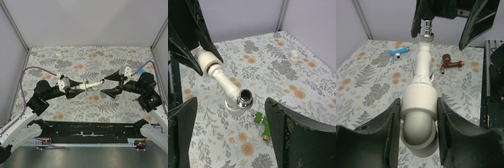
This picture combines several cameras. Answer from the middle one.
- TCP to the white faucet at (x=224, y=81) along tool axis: 5.6 cm.
